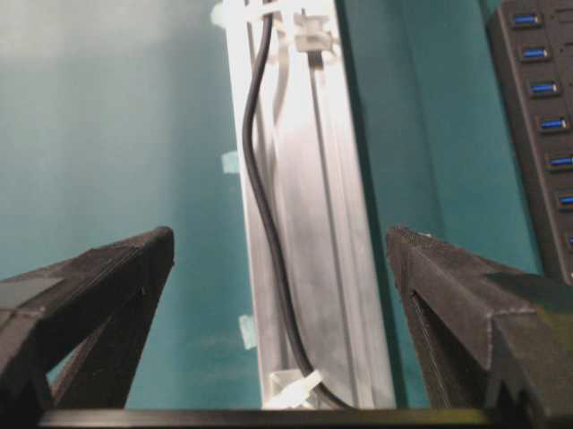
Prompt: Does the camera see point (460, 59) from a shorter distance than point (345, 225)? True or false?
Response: False.

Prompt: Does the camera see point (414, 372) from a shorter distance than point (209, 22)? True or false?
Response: True.

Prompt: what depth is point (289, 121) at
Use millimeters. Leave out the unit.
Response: 303

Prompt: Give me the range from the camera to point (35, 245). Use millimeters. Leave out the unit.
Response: 314

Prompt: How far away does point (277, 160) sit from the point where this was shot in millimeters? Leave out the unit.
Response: 296

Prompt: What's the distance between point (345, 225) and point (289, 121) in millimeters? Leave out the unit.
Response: 63

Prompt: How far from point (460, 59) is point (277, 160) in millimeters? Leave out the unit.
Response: 130

